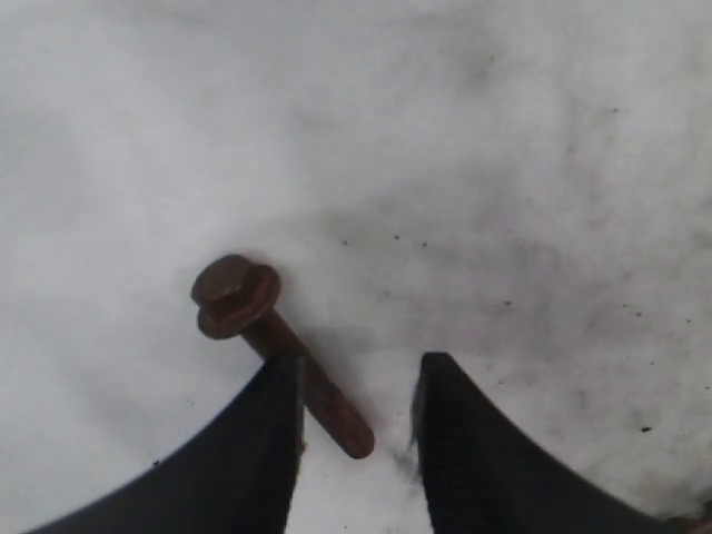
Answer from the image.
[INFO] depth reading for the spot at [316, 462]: 0.17 m
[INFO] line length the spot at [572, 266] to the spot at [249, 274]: 0.08 m
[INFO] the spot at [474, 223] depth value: 0.13 m
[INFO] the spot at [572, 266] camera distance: 0.14 m
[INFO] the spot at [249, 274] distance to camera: 0.12 m
